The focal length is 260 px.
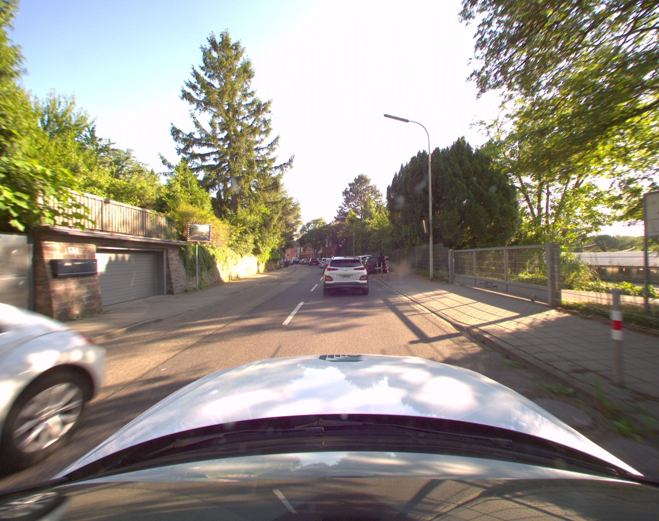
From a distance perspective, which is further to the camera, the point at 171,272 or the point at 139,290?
the point at 171,272

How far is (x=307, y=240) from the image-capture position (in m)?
71.3

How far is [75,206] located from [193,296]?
594cm

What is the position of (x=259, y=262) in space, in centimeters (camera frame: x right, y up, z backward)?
(-720, -20, -2726)

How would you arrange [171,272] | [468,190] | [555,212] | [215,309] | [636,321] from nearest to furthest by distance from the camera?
[636,321]
[215,309]
[171,272]
[468,190]
[555,212]

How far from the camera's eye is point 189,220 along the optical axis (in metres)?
13.0

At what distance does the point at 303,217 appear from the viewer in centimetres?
5494

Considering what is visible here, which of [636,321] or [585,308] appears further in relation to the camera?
[585,308]

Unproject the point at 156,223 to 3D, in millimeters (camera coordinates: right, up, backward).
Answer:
(-7388, 1562, -11434)

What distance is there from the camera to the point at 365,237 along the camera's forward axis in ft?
129

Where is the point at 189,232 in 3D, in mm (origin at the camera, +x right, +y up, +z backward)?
(-6856, 1357, -13076)

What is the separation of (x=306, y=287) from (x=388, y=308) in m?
6.68

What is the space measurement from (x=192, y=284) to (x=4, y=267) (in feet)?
24.8

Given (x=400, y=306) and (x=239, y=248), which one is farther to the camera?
(x=239, y=248)

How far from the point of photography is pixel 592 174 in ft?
20.7

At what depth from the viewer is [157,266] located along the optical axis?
462 inches

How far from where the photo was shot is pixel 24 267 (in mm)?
6469

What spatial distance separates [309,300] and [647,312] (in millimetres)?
8226

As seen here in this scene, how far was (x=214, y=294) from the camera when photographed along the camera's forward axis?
40.3ft

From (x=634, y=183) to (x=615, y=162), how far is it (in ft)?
2.65

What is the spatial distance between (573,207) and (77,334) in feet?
83.1

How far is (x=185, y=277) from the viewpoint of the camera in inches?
508

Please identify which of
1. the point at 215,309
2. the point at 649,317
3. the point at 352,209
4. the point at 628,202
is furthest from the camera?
the point at 352,209
